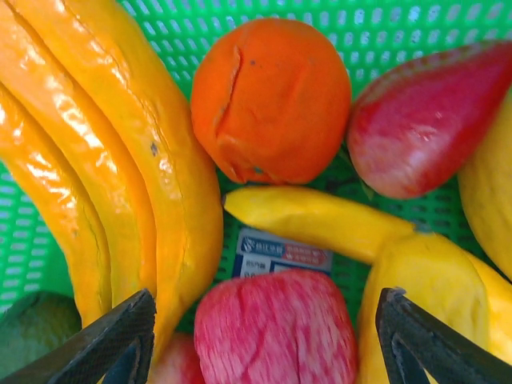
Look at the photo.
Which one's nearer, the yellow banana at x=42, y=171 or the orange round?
orange round

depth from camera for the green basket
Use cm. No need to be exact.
14

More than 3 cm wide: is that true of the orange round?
Yes

